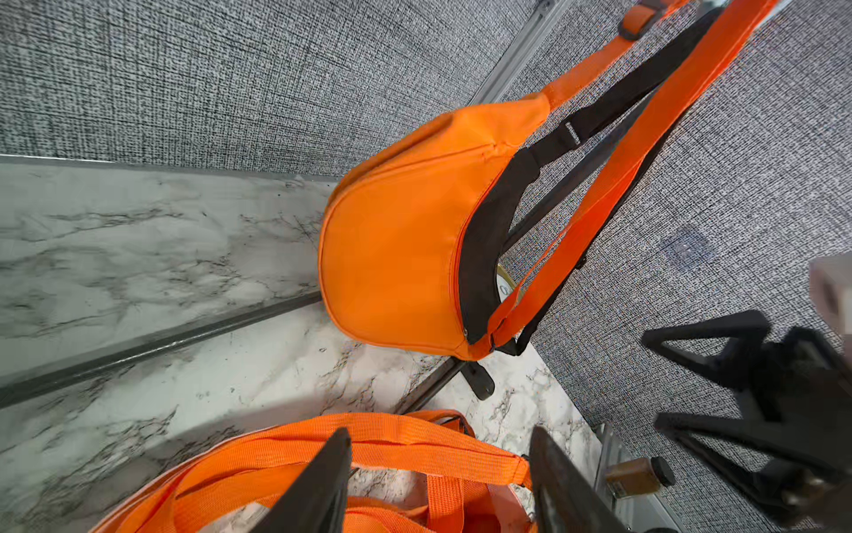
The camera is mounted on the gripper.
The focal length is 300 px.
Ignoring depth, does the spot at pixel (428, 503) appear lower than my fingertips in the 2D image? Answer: Yes.
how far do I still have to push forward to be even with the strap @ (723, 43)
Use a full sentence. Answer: Measured along the approach axis, the fingertips are short of the strap @ (723, 43) by 7 inches.
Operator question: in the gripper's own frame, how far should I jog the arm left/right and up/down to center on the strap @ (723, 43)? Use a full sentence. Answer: Aligning the claw with the strap @ (723, 43) in the gripper frame takes 7 inches to the right and 5 inches up.
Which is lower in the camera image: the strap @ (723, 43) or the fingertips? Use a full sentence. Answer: In the camera image, the fingertips appear lower than the strap @ (723, 43).
